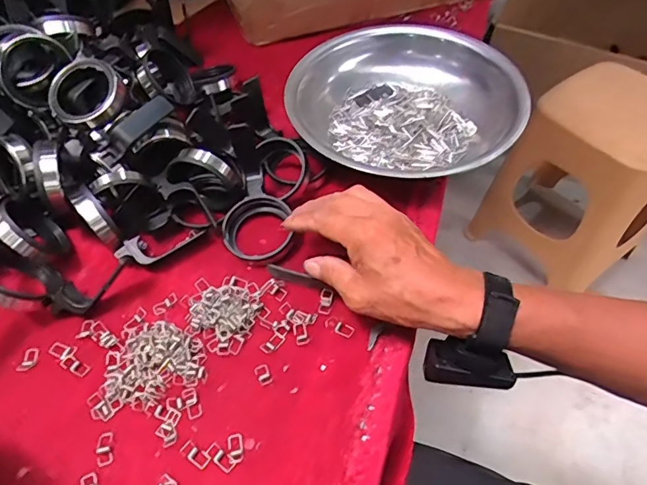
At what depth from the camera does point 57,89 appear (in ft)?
1.510

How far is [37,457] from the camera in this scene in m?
0.373

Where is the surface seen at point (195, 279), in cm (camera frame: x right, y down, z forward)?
(-12.0, 3.4, 45.8)

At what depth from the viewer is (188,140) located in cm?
49.4

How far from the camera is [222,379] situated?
1.326 ft

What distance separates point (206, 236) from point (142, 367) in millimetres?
135

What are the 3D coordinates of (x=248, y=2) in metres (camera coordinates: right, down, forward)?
(-0.094, -0.299, 0.608)

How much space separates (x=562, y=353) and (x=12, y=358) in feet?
1.448

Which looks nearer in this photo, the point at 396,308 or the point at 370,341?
the point at 396,308

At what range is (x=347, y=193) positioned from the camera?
41.6 centimetres

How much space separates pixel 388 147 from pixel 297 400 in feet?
0.900

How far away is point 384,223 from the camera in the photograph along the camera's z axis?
37.5 centimetres

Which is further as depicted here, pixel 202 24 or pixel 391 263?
pixel 202 24

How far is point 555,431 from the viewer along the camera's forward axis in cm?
93.5

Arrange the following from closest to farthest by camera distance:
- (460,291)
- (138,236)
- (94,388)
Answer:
(460,291)
(94,388)
(138,236)

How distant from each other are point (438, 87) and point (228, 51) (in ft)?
0.976

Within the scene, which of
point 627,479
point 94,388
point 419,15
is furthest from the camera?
point 627,479

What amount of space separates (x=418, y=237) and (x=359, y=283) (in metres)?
0.060

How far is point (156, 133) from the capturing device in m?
0.494

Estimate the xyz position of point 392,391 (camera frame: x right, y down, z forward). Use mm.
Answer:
(55, 121, 394)

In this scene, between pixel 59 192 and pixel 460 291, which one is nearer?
pixel 460 291

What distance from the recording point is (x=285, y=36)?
2.117 ft

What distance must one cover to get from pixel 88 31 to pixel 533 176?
0.926m
